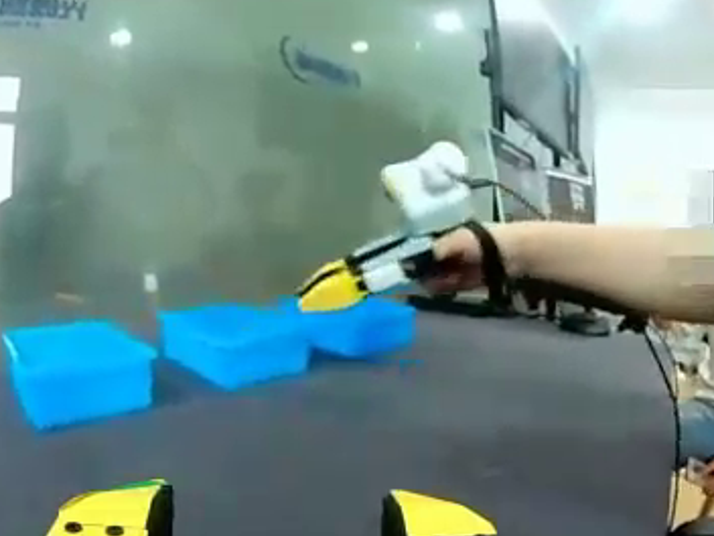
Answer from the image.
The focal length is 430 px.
<question>Point (601, 437) vs point (459, 120), which is nearer the lens? Reply in plain English.</question>
<answer>Of point (601, 437) and point (459, 120), the camera is closer to point (601, 437).</answer>
<question>Point (45, 53) vs point (274, 185), which is nearer the lens? Reply in plain English.</question>
<answer>Of point (45, 53) and point (274, 185), the camera is closer to point (45, 53).</answer>
<question>Point (447, 490) vs point (542, 398), which is nearer the lens? Reply in plain English.</question>
<answer>Of point (447, 490) and point (542, 398), the camera is closer to point (447, 490).</answer>
<question>What's the distance from my viewpoint to point (595, 266)? Reply in plain English.</question>
<answer>From the viewpoint of this photo, point (595, 266) is 34.6 cm away.</answer>
<question>How much is the distance from point (601, 437) to point (542, 398)? Reply in plain English.</question>
<answer>The actual distance between point (601, 437) and point (542, 398) is close to 9.4 cm.</answer>
<question>How distant is point (447, 490) from point (459, 120)? Reply in plain English.</question>
<answer>The distance from point (459, 120) to point (447, 490) is 130.4 cm.</answer>
